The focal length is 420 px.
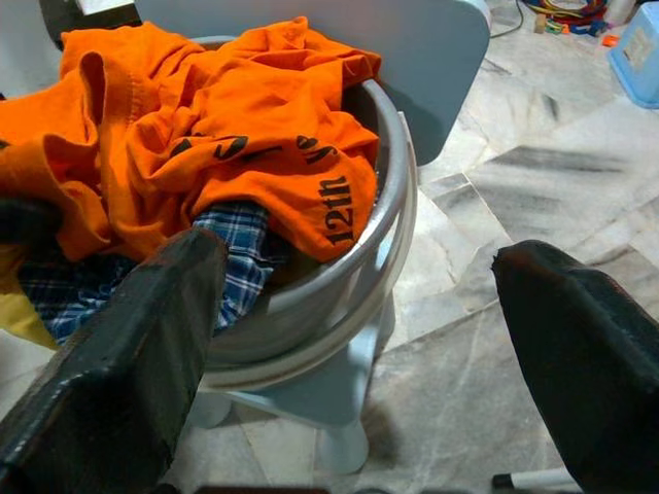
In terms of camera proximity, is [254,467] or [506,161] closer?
[254,467]

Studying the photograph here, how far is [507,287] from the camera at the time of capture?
0.318ft

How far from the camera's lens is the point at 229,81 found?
300mm

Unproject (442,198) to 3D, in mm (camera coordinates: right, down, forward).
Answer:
(284, -117, 1051)

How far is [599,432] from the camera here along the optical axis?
6.6 centimetres

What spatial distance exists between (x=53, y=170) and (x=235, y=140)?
0.318ft

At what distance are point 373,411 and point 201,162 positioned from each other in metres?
0.675

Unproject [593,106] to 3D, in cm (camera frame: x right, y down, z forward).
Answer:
(78.9, -41.3, 123.7)

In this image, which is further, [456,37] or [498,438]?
[498,438]

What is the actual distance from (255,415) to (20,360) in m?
0.512

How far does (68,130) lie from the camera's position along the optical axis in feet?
0.873

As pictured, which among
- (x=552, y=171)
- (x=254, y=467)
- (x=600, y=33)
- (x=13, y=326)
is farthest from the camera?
(x=600, y=33)

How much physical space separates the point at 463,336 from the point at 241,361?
0.622 m

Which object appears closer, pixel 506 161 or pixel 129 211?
pixel 129 211

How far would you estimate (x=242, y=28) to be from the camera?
0.431 metres

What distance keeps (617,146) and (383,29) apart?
1051 mm

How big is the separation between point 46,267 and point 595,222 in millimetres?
1106

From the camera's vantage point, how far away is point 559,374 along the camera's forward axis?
7.6 centimetres

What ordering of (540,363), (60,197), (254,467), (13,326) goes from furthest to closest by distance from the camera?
(254,467), (13,326), (60,197), (540,363)

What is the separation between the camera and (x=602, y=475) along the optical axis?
0.219ft

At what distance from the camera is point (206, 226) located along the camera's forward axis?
0.226 m

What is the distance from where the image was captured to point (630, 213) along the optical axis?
1012 mm

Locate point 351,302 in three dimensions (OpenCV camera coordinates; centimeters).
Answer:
(1.9, 5.0, 36.0)
